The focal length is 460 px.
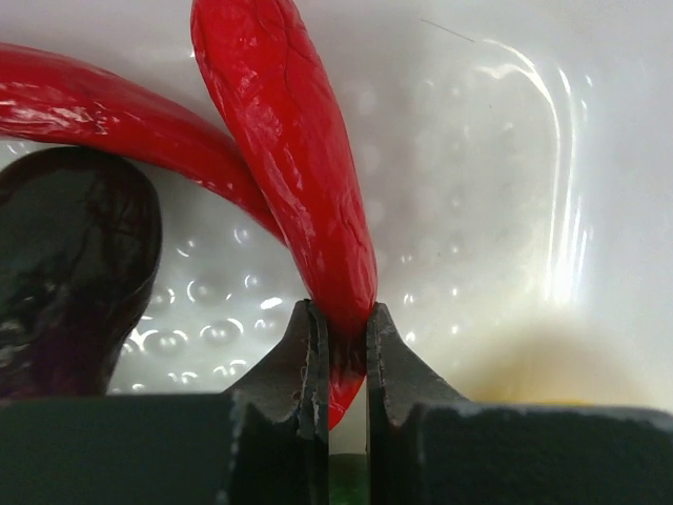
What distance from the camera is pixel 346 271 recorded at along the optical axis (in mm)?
113

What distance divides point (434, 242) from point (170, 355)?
0.100 metres

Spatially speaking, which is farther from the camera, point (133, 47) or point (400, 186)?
point (400, 186)

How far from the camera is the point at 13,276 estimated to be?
9.7 cm

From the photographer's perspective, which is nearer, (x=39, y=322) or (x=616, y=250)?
(x=39, y=322)

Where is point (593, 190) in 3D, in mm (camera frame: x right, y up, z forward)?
(97, 23, 165)

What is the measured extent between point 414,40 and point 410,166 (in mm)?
38

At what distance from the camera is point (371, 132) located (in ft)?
0.466

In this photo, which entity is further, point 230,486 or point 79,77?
point 79,77

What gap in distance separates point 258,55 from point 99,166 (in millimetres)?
47

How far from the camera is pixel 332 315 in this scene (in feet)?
0.390

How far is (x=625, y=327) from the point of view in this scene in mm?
194

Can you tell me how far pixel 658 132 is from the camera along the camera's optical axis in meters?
0.161

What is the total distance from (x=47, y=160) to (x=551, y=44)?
0.147 meters

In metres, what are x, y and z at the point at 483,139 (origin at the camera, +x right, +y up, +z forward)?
(0.049, 0.038, 0.150)

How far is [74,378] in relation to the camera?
4.20 inches

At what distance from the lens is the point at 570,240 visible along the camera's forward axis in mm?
172
